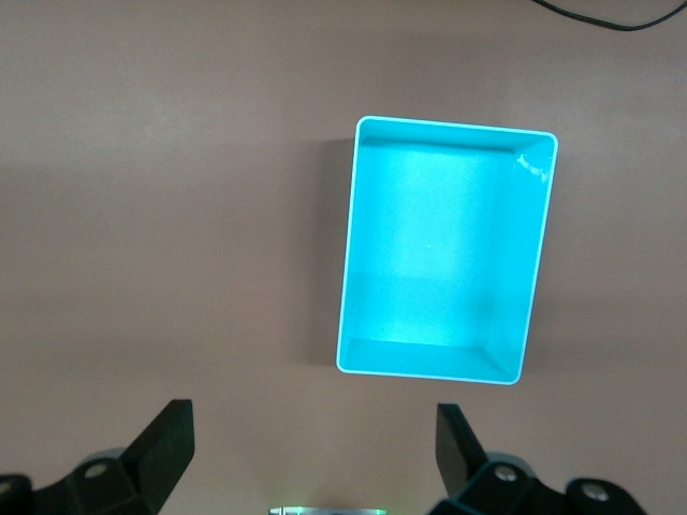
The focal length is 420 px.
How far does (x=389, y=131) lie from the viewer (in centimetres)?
54.6

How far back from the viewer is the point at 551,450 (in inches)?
26.24

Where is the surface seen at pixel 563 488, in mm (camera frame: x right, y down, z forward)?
(356, 377, 674)

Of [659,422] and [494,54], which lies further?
[659,422]

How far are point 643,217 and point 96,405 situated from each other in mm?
886

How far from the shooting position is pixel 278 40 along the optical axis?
1.855ft

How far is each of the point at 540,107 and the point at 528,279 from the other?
0.25 meters

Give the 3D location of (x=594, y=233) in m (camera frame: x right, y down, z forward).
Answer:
(0.366, -0.038, 0.609)

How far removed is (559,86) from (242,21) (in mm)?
448

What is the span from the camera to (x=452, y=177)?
0.60m

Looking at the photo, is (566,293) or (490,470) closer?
(490,470)

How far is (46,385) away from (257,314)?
14.05 inches

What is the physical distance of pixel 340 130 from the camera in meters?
0.58

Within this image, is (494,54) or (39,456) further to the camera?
(39,456)

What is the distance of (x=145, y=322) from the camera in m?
0.63

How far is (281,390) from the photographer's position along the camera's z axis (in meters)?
0.65

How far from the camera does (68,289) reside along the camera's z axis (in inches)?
24.52
